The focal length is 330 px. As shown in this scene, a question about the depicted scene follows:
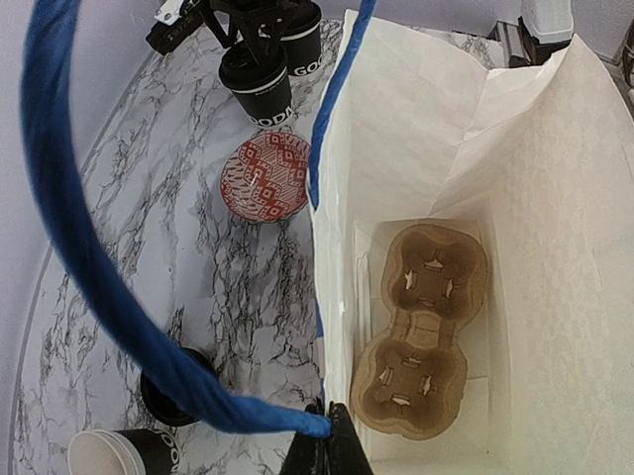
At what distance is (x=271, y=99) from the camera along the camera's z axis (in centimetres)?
40.0

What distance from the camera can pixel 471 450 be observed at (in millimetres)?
292

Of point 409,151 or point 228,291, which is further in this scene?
point 228,291

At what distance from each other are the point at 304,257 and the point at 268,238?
0.052 meters

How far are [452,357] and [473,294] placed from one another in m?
0.062

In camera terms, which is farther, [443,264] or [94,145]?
[94,145]

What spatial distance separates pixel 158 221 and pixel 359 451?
0.454m

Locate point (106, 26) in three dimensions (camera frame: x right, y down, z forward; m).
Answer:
(-0.432, -0.435, 0.471)

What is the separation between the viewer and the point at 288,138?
1.271 ft

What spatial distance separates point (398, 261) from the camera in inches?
12.42

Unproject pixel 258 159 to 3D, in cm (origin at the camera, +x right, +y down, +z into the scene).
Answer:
(-8.3, -10.8, 41.3)

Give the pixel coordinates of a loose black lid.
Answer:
(163, 397)

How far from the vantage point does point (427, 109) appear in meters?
0.196

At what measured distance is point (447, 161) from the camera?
9.64 inches

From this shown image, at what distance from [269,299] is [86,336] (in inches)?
11.82

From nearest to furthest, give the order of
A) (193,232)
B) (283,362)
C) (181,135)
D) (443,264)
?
(443,264) → (283,362) → (193,232) → (181,135)

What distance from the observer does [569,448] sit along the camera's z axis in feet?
0.536

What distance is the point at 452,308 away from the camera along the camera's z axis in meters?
0.294

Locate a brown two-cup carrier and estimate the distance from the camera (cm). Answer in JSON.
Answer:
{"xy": [426, 328], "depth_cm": 29.5}
